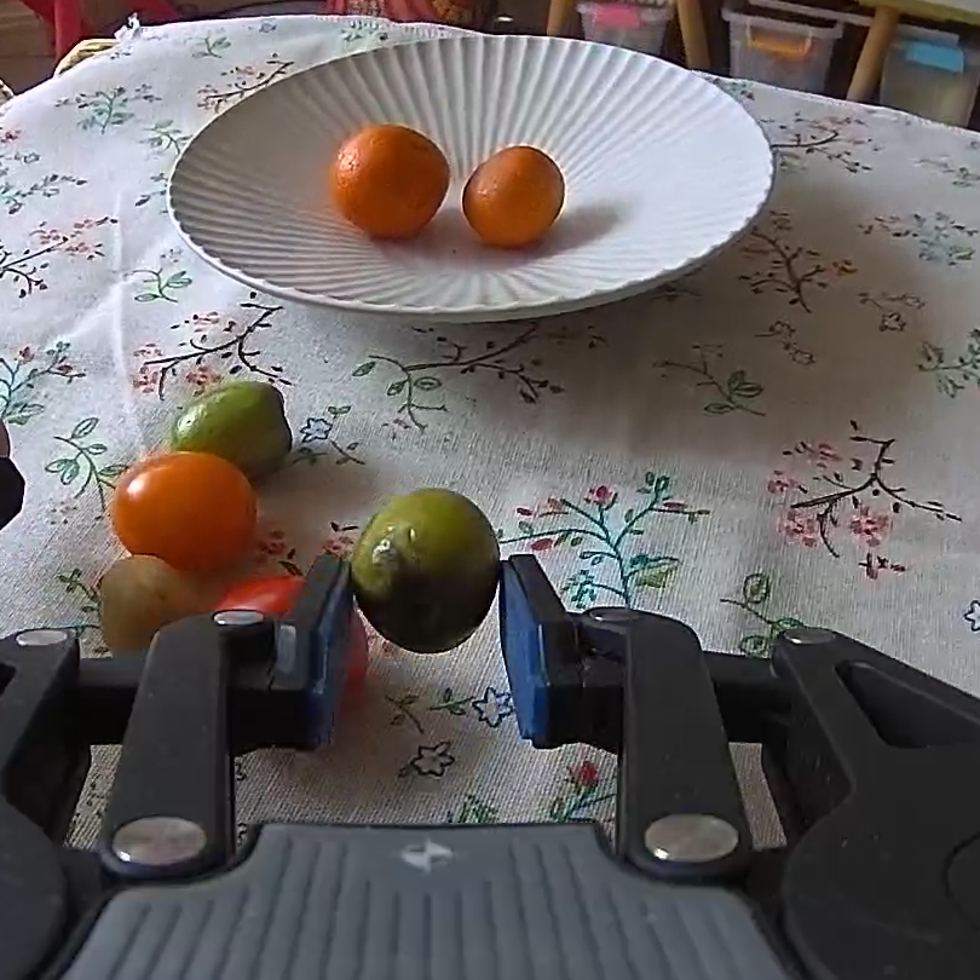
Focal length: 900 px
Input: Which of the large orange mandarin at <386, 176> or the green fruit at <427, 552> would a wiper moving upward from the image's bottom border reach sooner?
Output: the green fruit
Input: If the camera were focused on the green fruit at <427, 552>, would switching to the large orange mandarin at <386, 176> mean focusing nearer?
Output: no
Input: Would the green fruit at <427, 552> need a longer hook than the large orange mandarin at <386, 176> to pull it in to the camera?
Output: no
